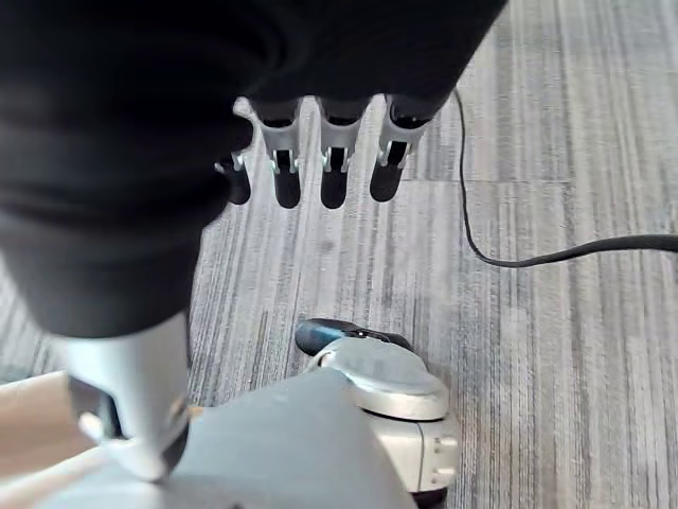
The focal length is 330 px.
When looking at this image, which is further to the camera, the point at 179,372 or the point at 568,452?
the point at 568,452

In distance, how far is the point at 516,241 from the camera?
1.765 feet

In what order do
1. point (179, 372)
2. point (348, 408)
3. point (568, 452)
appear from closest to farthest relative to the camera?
point (179, 372)
point (348, 408)
point (568, 452)

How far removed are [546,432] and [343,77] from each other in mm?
599

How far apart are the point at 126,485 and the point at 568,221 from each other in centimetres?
63.3

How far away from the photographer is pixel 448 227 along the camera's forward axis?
556 millimetres

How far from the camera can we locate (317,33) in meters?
0.060

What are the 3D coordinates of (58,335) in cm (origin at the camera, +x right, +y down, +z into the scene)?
(-5.1, 1.1, 6.3)

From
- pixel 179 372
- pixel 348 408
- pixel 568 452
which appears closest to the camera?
pixel 179 372

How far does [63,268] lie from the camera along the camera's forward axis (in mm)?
57

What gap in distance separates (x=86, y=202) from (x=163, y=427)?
56mm

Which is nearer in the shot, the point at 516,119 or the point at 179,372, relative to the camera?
the point at 179,372

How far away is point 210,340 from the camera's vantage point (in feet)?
1.923

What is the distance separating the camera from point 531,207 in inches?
21.31

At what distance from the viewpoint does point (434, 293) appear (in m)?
0.546

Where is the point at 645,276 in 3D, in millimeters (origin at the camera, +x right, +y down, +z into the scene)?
(481, 2, 506)

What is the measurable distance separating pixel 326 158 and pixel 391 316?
1.341ft

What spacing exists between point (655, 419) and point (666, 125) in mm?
460

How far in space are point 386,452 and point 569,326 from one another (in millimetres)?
463

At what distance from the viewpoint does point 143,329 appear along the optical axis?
67mm

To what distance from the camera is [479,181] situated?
56.0 cm

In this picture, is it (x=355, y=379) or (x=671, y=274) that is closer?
(x=355, y=379)

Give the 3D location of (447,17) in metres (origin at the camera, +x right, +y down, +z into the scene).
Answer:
(0.023, -0.051, 0.066)
